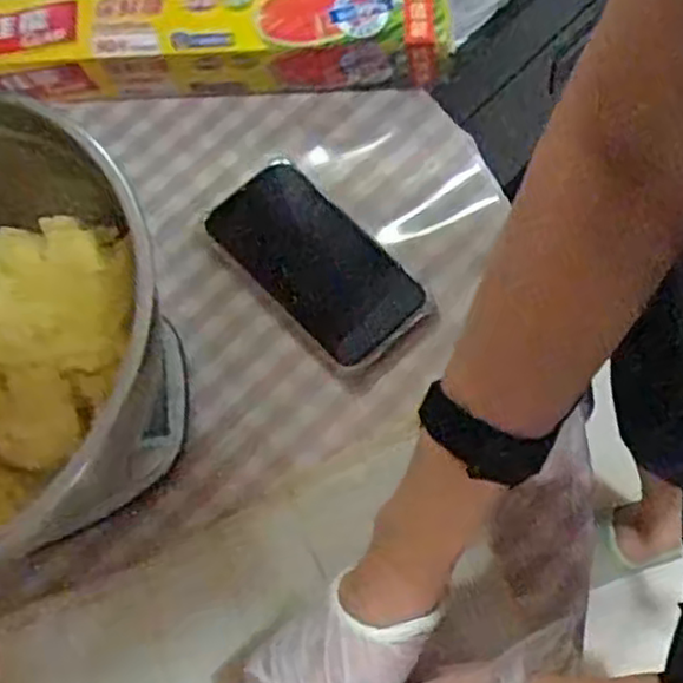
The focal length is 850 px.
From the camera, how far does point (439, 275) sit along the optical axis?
1.812ft

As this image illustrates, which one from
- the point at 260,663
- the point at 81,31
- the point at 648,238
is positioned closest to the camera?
the point at 648,238

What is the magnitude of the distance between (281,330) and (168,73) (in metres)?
0.20

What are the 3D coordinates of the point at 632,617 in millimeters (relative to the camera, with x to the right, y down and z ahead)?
(403, 383, 1122)

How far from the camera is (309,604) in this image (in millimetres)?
490

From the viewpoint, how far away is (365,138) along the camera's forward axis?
608 millimetres

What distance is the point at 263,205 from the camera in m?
0.58

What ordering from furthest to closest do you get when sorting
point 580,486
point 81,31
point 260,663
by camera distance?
1. point 81,31
2. point 580,486
3. point 260,663

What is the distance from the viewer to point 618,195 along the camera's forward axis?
36.2cm

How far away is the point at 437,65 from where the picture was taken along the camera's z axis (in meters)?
0.59

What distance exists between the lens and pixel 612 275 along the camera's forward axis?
377 mm

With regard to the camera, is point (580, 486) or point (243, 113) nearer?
point (580, 486)

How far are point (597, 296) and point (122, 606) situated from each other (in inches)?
12.66

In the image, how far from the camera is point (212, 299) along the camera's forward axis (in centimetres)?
57.2

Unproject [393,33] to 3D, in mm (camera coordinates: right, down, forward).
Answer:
(36, -201, 570)

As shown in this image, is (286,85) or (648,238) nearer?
(648,238)

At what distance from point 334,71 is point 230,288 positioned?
168mm

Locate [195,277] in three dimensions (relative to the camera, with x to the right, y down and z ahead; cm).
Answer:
(-9.3, -4.1, 58.0)

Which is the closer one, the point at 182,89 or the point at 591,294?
the point at 591,294

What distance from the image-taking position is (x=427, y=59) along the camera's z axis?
0.58 metres

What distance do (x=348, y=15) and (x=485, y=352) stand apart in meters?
0.29

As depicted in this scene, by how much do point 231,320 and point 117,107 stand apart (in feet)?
0.61

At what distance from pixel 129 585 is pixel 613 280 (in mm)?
324
